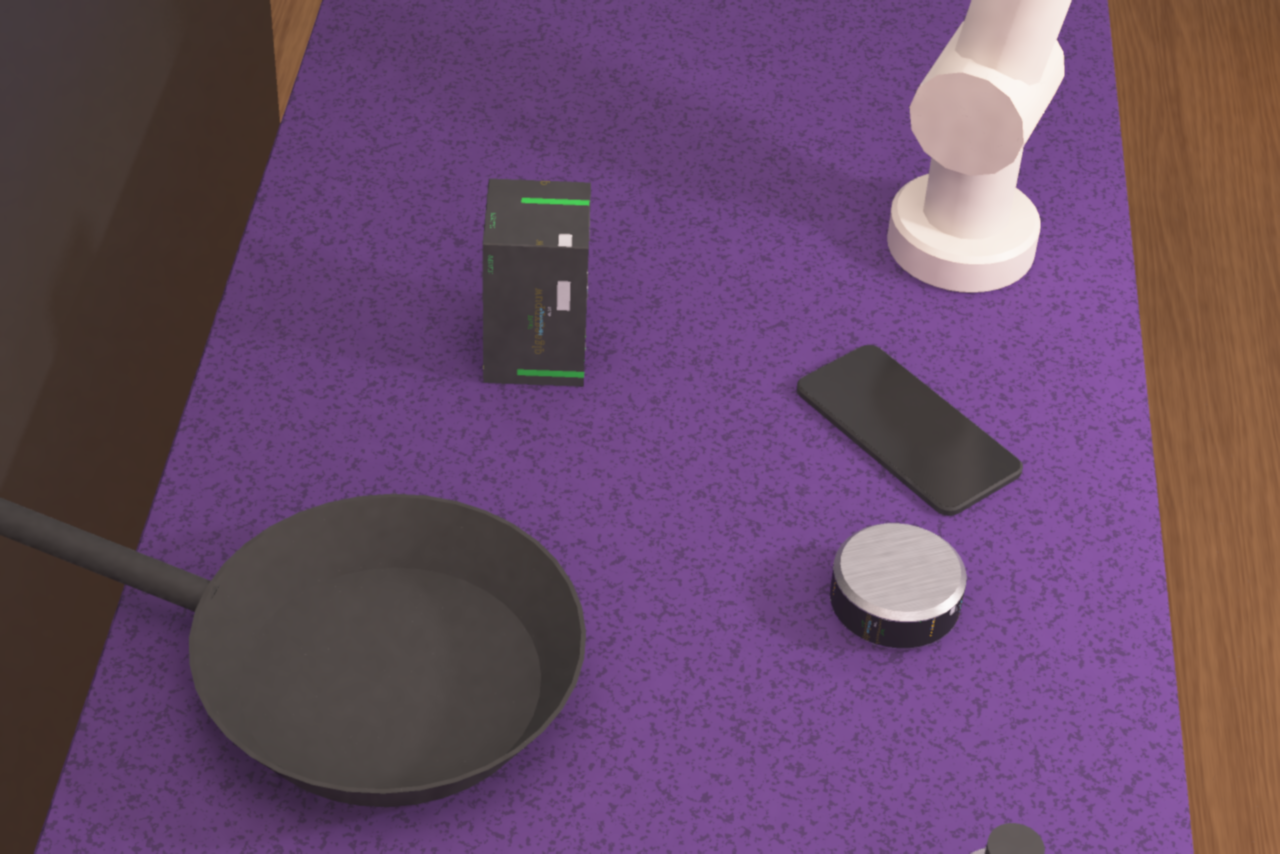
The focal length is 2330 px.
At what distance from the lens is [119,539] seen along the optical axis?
1968 mm

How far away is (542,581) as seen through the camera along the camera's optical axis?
1471 mm

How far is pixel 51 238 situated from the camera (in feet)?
5.560

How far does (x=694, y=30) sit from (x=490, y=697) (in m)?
0.750

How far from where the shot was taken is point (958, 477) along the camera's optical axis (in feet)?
5.210

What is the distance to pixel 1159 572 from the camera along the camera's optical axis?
1543 millimetres

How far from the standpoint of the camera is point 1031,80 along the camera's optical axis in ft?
5.371

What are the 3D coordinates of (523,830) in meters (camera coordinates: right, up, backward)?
(-0.068, -0.237, -1.371)

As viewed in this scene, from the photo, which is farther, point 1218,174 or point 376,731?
point 1218,174

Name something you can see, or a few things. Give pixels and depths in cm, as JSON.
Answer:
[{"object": "box", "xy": [535, 282], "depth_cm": 158.3}, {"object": "phone", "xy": [909, 429], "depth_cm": 162.0}]

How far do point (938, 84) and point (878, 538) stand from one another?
13.51 inches

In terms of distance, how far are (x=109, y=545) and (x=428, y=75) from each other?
61.3 centimetres

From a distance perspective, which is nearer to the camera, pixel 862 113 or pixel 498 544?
pixel 498 544

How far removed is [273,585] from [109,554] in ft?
0.345

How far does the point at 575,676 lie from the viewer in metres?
1.399

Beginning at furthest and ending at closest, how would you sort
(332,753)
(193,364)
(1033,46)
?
(193,364), (1033,46), (332,753)

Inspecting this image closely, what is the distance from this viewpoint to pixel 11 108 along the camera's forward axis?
1.576m

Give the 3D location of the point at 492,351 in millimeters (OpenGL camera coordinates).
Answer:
(-103, 53, -1627)
